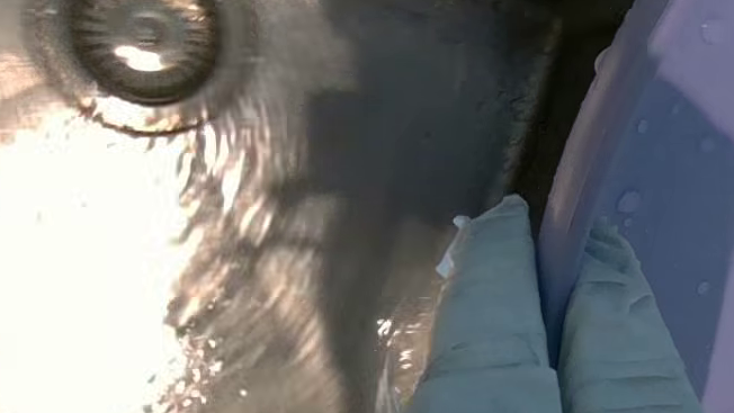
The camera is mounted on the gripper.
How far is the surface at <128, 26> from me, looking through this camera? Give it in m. 0.463 m, roughly.
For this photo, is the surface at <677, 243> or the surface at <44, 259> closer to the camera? Should be the surface at <677, 243>.
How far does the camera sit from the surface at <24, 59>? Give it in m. Looks like 0.452 m.
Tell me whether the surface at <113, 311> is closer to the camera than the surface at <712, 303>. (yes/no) No
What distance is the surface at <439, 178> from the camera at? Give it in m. The camera is 0.507 m from the surface at <439, 178>.
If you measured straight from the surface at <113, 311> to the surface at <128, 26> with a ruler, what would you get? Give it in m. About 0.173 m.
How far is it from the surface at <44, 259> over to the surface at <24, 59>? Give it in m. ~0.116 m
